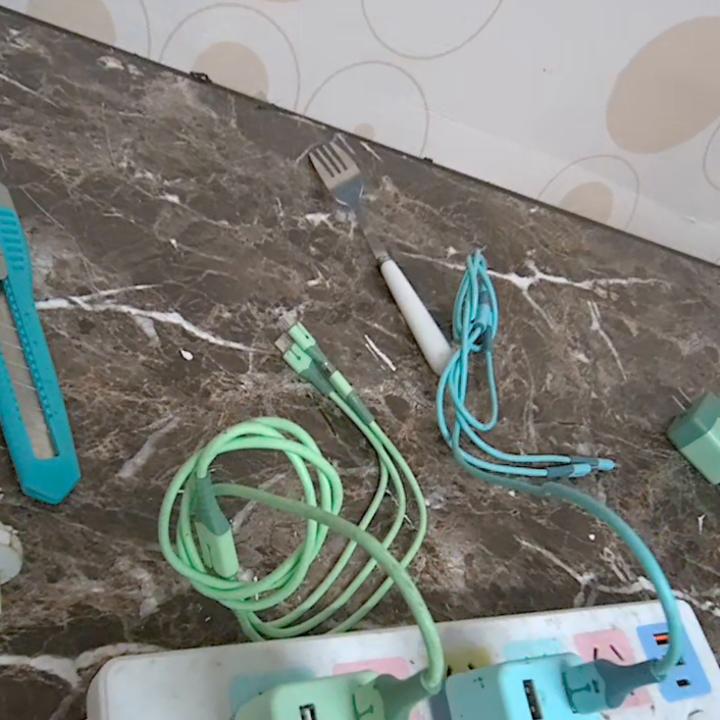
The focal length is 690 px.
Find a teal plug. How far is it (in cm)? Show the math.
Position in the image: (510, 709)
Edges: (448, 717), (570, 693)
Apparent size = √((570 - 448)² + (717 - 693)²) = 124 px
Physical size ≈ 4.3 cm
Distance from the camera = focal length × physical size / apparent size = 690 × 4.3 / 124 = 23.9 cm
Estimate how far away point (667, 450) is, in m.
0.47
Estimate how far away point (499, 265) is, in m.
0.49
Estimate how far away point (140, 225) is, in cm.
37.4
